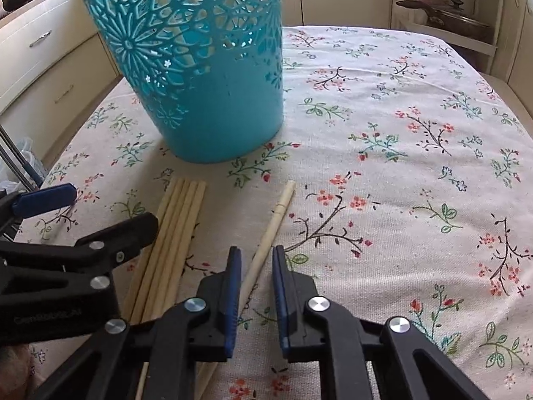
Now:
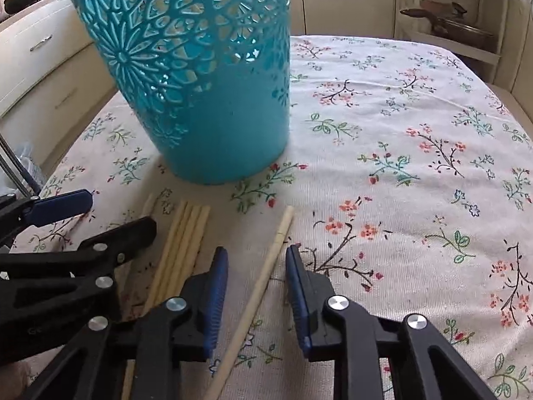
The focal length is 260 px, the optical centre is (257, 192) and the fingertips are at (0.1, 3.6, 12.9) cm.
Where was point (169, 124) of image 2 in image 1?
[171, 106]
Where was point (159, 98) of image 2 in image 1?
[162, 81]
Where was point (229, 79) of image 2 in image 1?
[225, 63]
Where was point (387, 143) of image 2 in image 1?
[376, 124]
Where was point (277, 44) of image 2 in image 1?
[269, 31]
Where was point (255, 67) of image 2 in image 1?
[249, 52]
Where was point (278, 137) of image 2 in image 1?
[273, 118]
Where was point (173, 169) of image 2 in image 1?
[174, 151]
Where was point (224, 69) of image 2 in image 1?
[221, 54]
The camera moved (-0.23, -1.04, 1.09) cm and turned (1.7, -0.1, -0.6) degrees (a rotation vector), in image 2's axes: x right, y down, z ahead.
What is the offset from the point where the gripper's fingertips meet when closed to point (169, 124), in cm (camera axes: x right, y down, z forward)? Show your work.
In image 1: (171, 106)
Lens distortion: too large to triangulate
Depth ≈ 13.1 cm
Right of the camera ≈ -4.7 cm
Down from the camera ≈ -3.6 cm
Offset = (right, down, depth) − fingertips = (-4.7, -3.6, 13.1) − (0.1, 3.6, 12.9) = (-4.8, -7.2, 0.2) cm
Between the fingers? no
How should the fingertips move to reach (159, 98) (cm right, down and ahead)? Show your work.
In image 1: (162, 81)
Lens distortion: too large to triangulate
Depth ≈ 11.5 cm
Right of the camera ≈ -4.8 cm
Down from the camera ≈ -4.6 cm
Offset = (right, down, depth) − fingertips = (-4.8, -4.6, 11.5) − (0.1, 3.6, 12.9) = (-4.9, -8.2, -1.4) cm
Between the fingers? no
